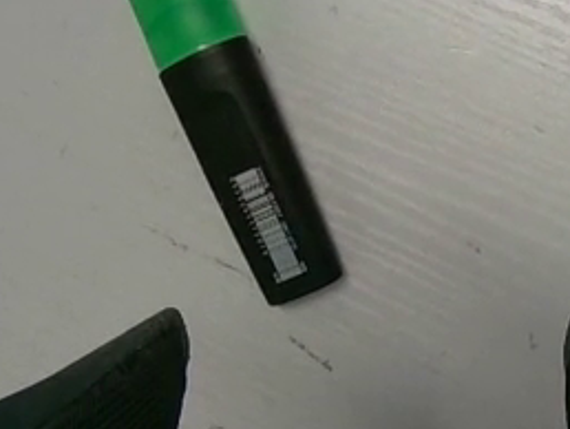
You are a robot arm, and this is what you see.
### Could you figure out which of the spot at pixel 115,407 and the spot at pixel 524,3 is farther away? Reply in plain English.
Seen from the camera, of the spot at pixel 115,407 and the spot at pixel 524,3 the further one is the spot at pixel 524,3.

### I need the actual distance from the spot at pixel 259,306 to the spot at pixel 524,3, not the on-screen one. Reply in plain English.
The direct distance between the spot at pixel 259,306 and the spot at pixel 524,3 works out to 0.12 m.

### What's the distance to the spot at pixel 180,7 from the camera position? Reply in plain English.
In camera coordinates, the spot at pixel 180,7 has a depth of 0.24 m.

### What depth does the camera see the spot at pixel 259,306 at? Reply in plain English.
Measured from the camera, the spot at pixel 259,306 is 0.26 m away.

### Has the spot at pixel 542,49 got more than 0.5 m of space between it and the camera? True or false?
false

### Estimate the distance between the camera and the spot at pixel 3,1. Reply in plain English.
The camera is separated from the spot at pixel 3,1 by 0.28 m.

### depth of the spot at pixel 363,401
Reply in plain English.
The spot at pixel 363,401 sits 0.26 m from the camera.

